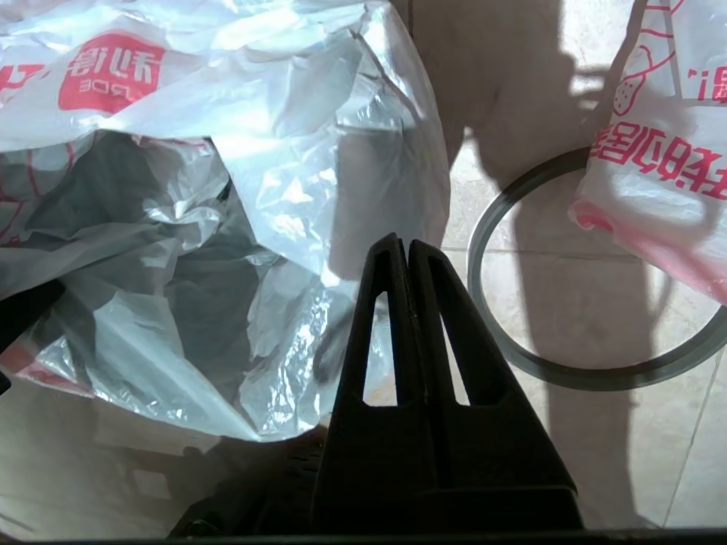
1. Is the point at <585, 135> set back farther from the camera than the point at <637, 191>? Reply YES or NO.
YES.
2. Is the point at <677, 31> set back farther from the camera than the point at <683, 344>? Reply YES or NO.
NO.
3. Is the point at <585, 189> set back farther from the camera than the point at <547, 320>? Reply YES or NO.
NO.
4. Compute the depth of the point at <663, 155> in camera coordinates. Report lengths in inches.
11.8 inches.
